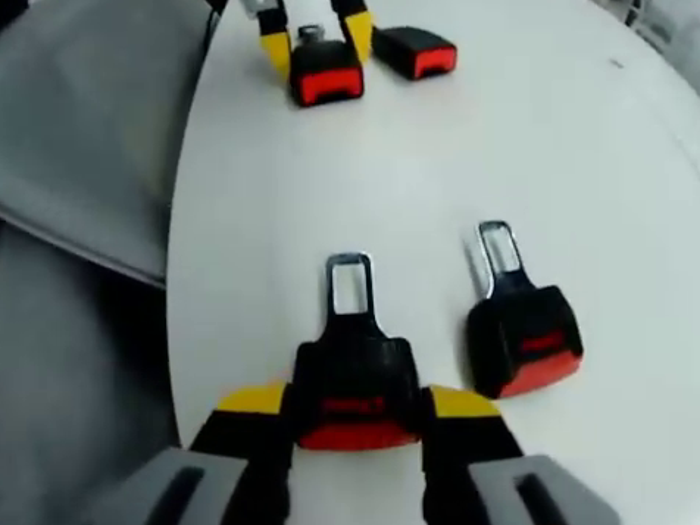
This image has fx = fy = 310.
(1) Which is the far one, pixel (596, 177) or pixel (181, 408)?
Solution: Pixel (596, 177).
(2) Estimate the distance between the camera and pixel (463, 244). (Unit: inches) Round it.
Solution: The camera is 6 inches from pixel (463, 244).
(3) how far between pixel (181, 408) and pixel (88, 218)
(Unit: inches) Round it.
Solution: I get 4 inches.
(4) Where along the depth axis is pixel (138, 221), counting from the camera (inches)? Round it.
Solution: 6 inches from the camera.
